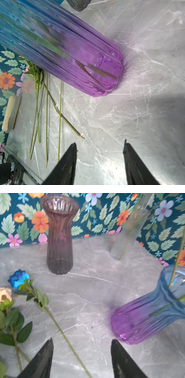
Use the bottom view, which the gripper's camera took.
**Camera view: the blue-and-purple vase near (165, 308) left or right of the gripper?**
Looks like right.

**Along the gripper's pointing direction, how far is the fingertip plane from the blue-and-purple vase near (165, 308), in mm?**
76 mm along the approach axis.

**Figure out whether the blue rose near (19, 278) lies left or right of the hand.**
I'm going with left.

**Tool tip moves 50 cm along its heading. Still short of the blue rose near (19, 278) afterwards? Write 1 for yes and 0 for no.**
0

